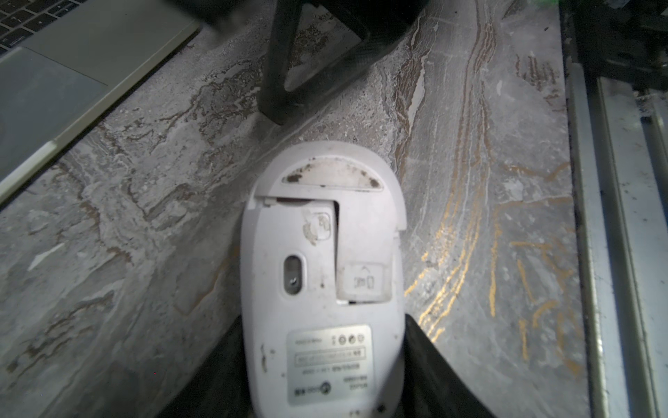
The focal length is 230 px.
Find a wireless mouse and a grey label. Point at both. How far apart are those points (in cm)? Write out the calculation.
Wireless mouse: pixel (323, 222), depth ≈ 8.1 cm
Grey label: pixel (330, 356), depth ≈ 7.3 cm
Difference in the image plane ≈ 3.9 cm
Depth difference = 8.1 − 7.3 = 0.8 cm
Straight-line distance = √(difference in the image plane² + depth difference²) = √(3.9² + 0.8²) = 4.0 cm
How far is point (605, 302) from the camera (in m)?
0.105
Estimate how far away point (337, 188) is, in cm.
8.4
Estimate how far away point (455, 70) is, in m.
0.167
